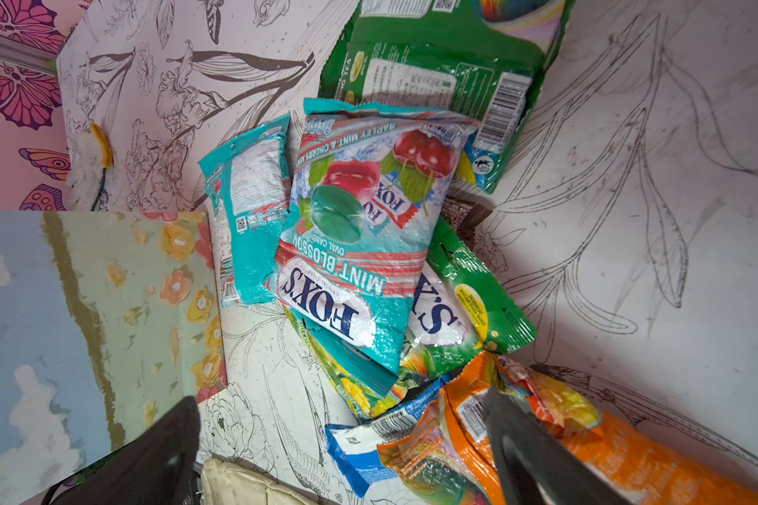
**Across the image, toward the teal packet @ 244,167, which way does the green packet @ 464,55 need to go? Left or right?**
left

**The green packet @ 464,55 doesn't move, so does the teal packet @ 244,167 have to travel farther from the camera or closer to the camera to get to it?**
closer

**Image-space vertical direction needed to move the teal packet @ 244,167 onto the green packet @ 464,55: up or down?**
up

